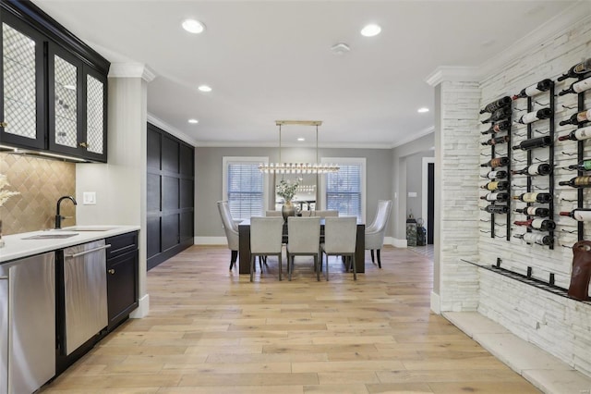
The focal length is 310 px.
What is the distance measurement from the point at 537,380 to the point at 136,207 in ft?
11.2

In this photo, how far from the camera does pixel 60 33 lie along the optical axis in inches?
89.9

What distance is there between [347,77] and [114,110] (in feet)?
7.73

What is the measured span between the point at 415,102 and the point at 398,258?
3103mm

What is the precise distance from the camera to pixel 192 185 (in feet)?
23.7

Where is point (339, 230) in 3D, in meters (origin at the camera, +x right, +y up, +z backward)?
(0.64, -0.49, -4.48)

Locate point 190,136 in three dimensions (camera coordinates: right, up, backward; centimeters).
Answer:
(-226, 130, -657)

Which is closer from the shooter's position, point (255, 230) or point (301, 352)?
point (301, 352)

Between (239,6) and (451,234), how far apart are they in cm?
274

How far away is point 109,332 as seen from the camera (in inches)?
105

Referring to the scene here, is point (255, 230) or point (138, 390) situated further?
point (255, 230)

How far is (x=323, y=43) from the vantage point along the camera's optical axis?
2484 mm

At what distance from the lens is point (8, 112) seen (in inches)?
75.6

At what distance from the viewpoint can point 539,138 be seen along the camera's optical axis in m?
2.27

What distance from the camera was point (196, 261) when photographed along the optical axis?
5.59 metres

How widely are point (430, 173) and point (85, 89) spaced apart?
727cm

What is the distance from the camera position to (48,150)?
224cm

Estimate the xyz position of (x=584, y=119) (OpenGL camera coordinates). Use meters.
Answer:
(1.82, 0.49, -1.92)

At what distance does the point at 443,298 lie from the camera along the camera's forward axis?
3088 millimetres

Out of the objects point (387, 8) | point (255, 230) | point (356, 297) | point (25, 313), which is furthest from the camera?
point (255, 230)

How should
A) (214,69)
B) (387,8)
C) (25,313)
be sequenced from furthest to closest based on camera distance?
(214,69) → (387,8) → (25,313)

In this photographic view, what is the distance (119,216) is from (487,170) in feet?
11.7
